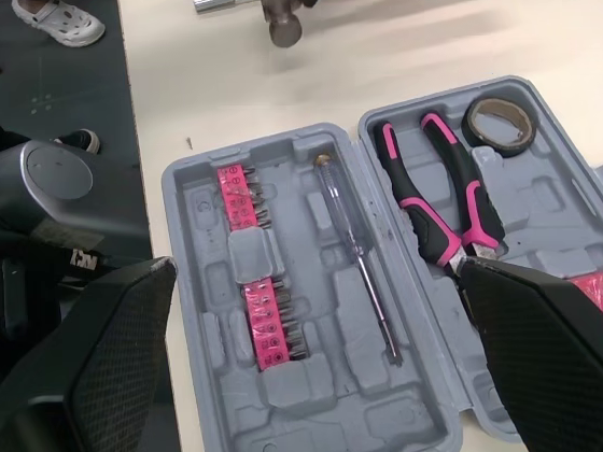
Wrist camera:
1. Estimate the distance from the camera to the thin screwdriver @ 356,256.
239mm
2. What distance separates the point at 47,12 from the thin screwdriver @ 356,256?
1461mm
3. What distance separates the point at 514,81 from the camera?
277mm
4. Is the point at 534,11 or the point at 243,227 the nearer one?
the point at 243,227
5. Can you tell me which is farther away, the tape roll @ 498,124 or the point at 249,56?
the point at 249,56
6. Estimate depth: the point at 435,180.
260mm
7. The point at 489,54 is how far from the camera?
313mm
8. 760mm — is the point at 47,12 closer than that to the camera? (Y/N)
N
